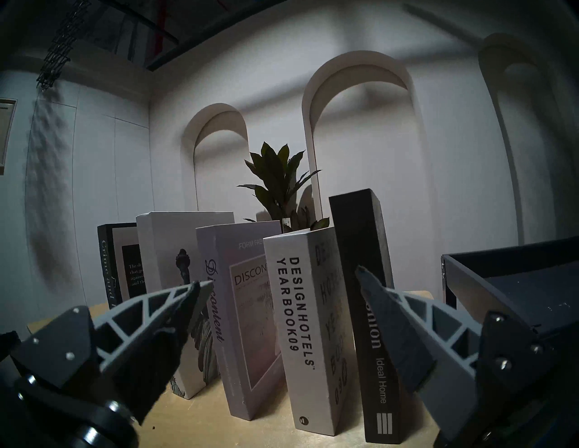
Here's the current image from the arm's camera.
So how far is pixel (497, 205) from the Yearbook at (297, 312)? ~158.8 cm
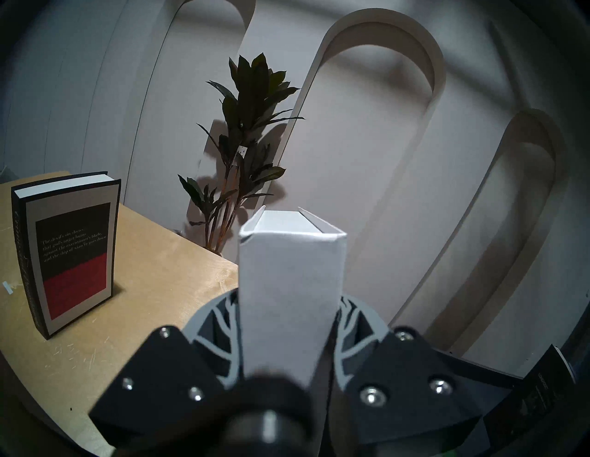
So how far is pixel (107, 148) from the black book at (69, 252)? ~196.3 cm
